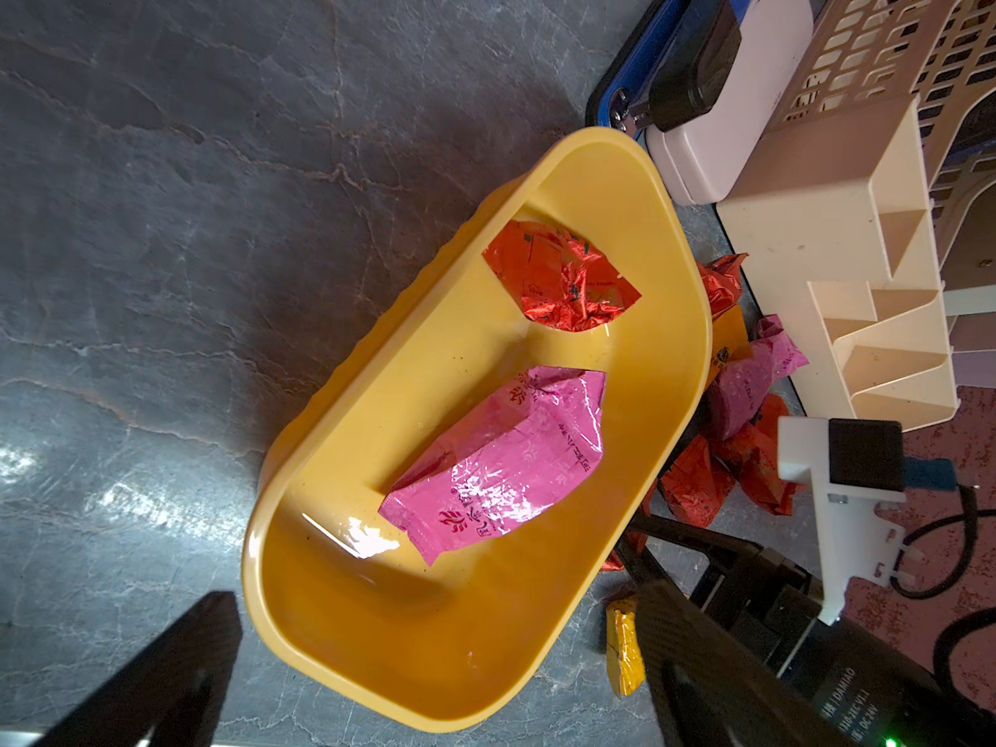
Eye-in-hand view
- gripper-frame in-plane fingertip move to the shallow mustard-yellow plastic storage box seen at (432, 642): 3 millimeters left; 129 millimeters down
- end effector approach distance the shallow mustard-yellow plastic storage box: 73 millimeters
